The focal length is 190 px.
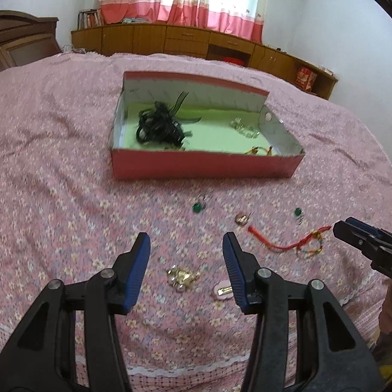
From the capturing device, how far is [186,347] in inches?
4.56

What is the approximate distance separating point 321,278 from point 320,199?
137 millimetres

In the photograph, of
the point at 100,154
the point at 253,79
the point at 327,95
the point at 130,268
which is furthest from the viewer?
the point at 327,95

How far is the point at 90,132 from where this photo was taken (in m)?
0.23

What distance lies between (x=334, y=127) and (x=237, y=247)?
2.231 feet

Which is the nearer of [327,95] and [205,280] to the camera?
[205,280]

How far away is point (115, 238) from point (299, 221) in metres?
0.22

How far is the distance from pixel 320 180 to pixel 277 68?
2.84m

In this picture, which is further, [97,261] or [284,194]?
[284,194]

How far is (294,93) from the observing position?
586 mm

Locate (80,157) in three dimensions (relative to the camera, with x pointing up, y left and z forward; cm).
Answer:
(5.1, 15.4, 21.0)

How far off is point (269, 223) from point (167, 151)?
0.466 ft

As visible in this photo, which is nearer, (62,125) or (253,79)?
(62,125)

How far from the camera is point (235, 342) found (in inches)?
4.78

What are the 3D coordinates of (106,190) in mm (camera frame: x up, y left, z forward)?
(6, 100, 192)

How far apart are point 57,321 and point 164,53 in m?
2.68

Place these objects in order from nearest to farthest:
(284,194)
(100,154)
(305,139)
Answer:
(100,154), (284,194), (305,139)

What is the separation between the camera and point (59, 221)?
15.1 cm

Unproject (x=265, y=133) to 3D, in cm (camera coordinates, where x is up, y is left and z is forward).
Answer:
(12.6, -14.3, 34.6)

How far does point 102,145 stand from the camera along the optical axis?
0.23 metres

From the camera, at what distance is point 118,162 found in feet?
0.60

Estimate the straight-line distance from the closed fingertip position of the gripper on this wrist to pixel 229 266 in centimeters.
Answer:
4.4

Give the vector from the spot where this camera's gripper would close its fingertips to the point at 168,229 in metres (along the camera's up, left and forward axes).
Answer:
(-0.001, 0.018, 0.050)

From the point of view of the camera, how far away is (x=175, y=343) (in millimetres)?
116

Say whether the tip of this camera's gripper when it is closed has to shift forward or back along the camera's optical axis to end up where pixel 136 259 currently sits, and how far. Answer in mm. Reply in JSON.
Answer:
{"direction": "back", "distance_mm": 46}

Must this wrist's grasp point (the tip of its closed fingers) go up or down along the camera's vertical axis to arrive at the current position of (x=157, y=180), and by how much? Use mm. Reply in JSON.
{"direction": "up", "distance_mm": 51}

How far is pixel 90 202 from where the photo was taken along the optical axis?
175 mm
